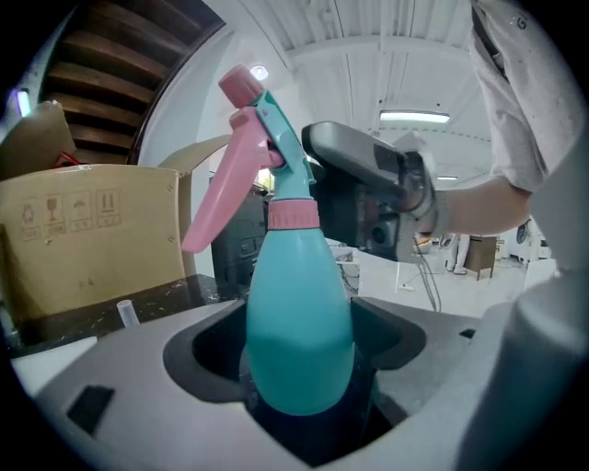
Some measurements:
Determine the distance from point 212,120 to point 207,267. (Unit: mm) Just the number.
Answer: 764
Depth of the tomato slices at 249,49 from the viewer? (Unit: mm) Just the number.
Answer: not in frame
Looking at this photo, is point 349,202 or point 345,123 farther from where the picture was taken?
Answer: point 345,123
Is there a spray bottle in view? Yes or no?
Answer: yes
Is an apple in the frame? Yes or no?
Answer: no
